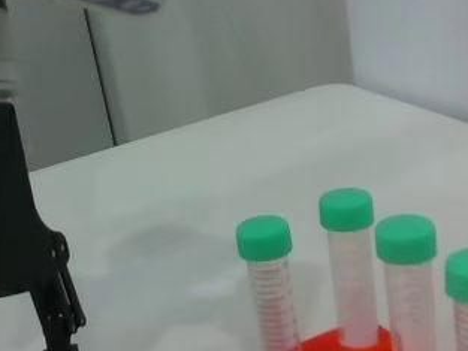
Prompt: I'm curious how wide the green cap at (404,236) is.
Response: 20 mm

